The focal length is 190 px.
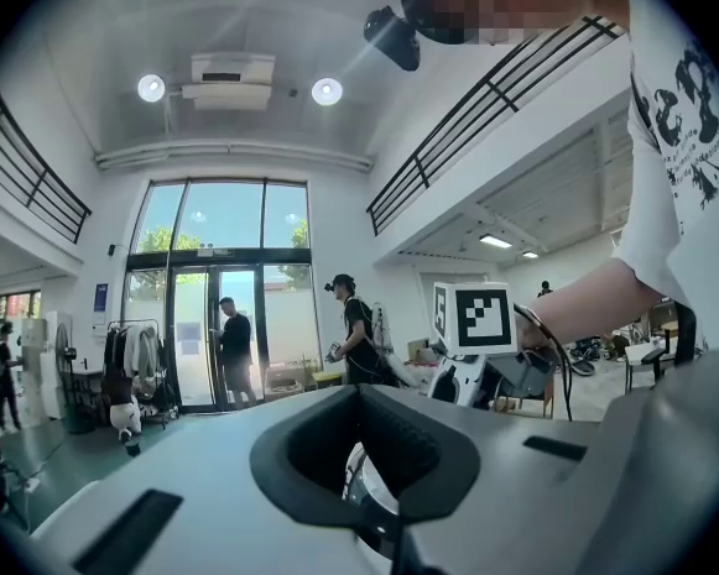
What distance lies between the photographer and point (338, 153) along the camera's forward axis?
4340mm

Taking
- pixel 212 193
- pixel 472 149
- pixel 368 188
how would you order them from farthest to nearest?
pixel 368 188 > pixel 212 193 > pixel 472 149

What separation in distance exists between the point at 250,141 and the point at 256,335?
442.2 cm

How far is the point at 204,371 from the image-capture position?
2.72 m

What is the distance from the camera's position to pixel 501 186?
2405 mm

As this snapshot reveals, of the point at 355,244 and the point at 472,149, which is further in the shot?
the point at 355,244

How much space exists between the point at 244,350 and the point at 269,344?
36.21 inches

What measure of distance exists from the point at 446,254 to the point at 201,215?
6.58 metres

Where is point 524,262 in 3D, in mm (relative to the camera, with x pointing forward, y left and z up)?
(5703, -6173, 975)

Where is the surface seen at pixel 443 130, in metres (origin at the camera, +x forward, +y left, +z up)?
(2.613, -1.490, 2.805)

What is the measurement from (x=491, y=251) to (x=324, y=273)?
5268 millimetres

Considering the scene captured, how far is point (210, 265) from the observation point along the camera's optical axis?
321.6 cm

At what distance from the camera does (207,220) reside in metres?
3.41

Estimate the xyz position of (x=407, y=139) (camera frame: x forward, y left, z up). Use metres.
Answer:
(3.460, -1.061, 3.281)

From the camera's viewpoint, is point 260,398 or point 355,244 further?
point 355,244

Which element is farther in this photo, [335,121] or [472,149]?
[335,121]

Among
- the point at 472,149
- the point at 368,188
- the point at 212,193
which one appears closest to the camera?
the point at 472,149

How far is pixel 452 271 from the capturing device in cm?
580.1

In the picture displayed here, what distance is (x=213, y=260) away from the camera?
10.591ft

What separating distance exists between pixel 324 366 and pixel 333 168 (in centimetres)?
512.7

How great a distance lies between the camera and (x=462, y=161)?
7.443 feet

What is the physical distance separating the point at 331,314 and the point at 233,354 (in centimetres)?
202.6

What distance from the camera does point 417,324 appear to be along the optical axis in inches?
185.96
